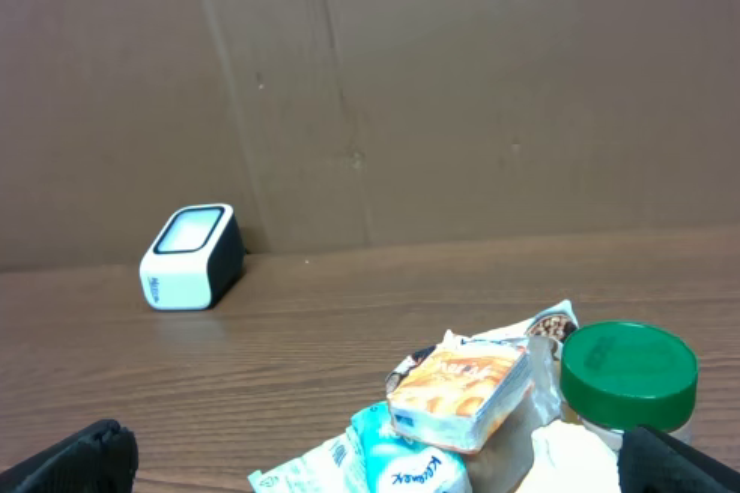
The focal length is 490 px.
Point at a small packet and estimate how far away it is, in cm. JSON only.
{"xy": [418, 486], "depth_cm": 23.2}
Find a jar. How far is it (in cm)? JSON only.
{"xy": [629, 362], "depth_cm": 24.8}
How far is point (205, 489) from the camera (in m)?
0.323
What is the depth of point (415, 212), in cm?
62.2
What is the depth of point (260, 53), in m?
0.569
